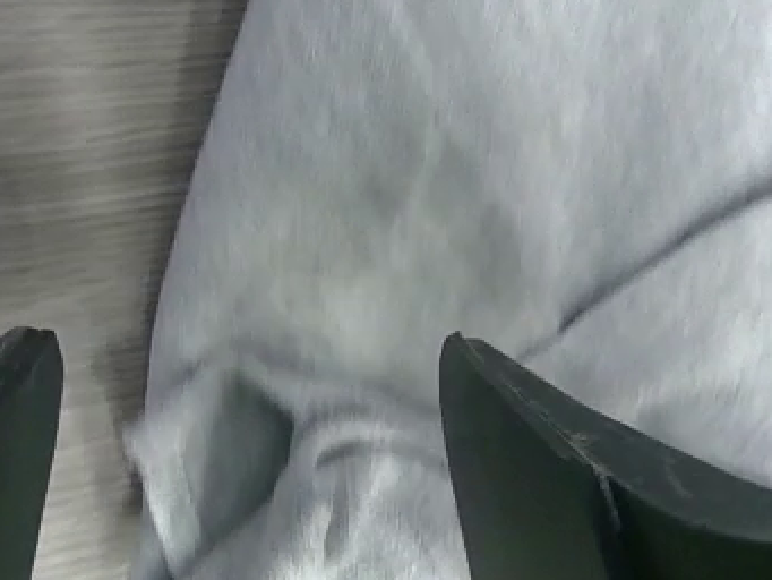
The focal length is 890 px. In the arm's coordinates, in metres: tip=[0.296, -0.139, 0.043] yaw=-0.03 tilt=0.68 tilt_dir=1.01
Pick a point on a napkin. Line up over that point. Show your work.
Napkin: pixel (607, 37)
Spot straight below the gripper: (194, 297)
Gap right in the image ~ 0.096 m
Gap up in the image ~ 0.048 m
Image right, in the arm's axes = (cos(yaw), sin(yaw)) = (cos(-0.03), sin(-0.03)) = (1.000, -0.030)
Image up, in the arm's axes = (-sin(yaw), cos(yaw)) = (0.030, 1.000)
Move = gap right * image right + gap up * image up = 0.096 * (1.000, -0.030) + 0.048 * (0.030, 1.000) = (0.097, 0.045) m
Target = tip + move = (0.296, -0.139) + (0.097, 0.045) = (0.393, -0.094) m
Distance to move = sqrt(0.097**2 + 0.045**2) = 0.107 m
Lined up before moving (within 0.02 m)? 0.107 >= 0.02, so no
